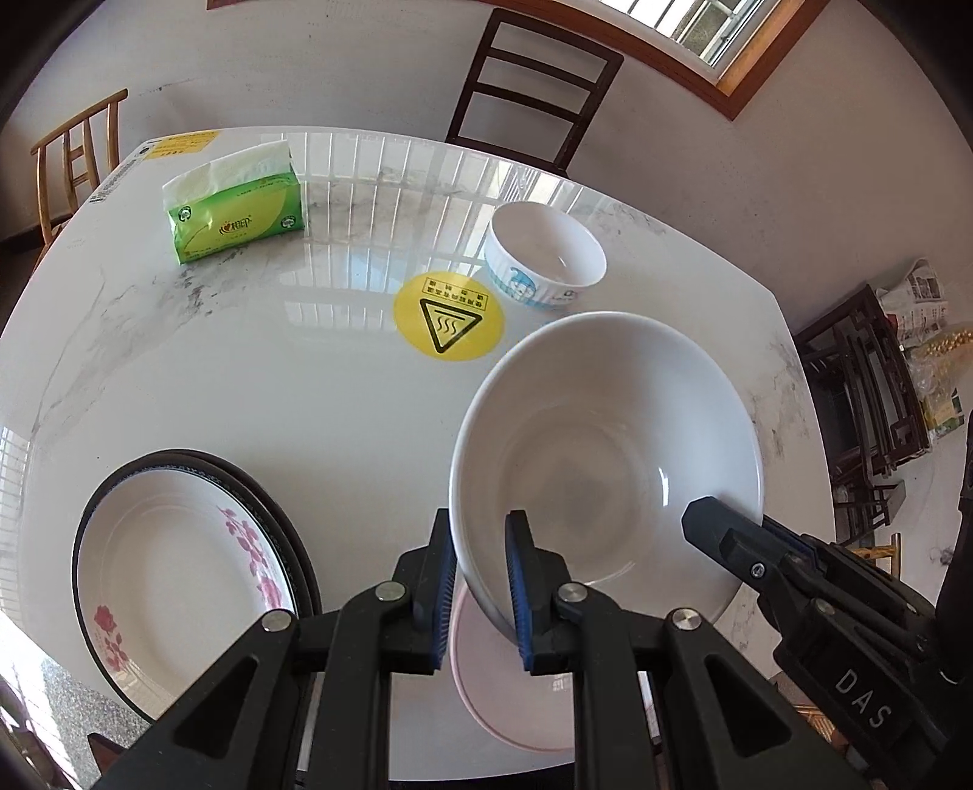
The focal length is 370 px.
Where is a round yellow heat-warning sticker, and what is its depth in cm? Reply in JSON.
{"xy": [449, 316], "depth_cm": 31.4}
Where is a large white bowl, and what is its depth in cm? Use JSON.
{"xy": [602, 450], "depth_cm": 15.0}
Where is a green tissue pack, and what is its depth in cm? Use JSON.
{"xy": [235, 207], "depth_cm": 23.6}
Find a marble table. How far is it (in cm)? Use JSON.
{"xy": [256, 389], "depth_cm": 24.2}
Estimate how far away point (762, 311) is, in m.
0.54
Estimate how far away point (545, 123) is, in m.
0.79
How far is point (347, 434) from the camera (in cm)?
25.2
